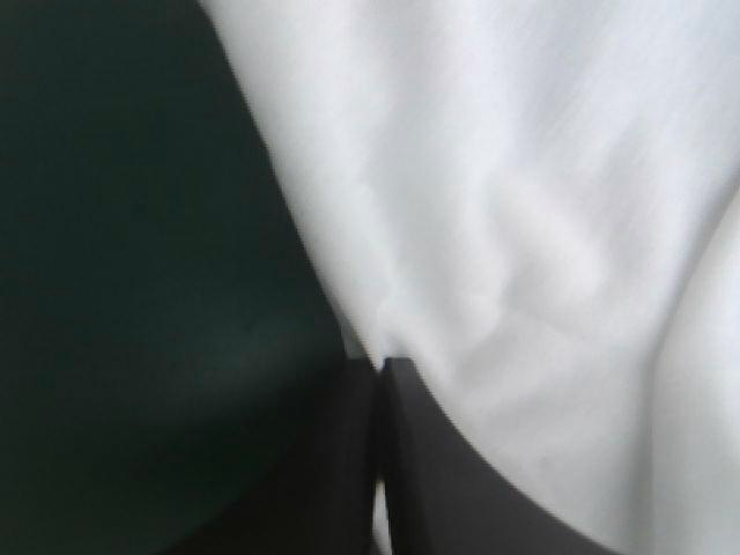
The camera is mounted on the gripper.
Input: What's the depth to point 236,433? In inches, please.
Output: Approximately 4.4 in.
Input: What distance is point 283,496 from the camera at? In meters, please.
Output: 0.071 m or so.
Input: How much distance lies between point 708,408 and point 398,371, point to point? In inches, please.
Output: Around 2.8 in.
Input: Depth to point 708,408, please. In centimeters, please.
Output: Looks like 12.4 cm.
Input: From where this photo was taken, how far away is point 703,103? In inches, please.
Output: Estimated at 4.9 in.
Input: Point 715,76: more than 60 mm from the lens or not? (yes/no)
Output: yes
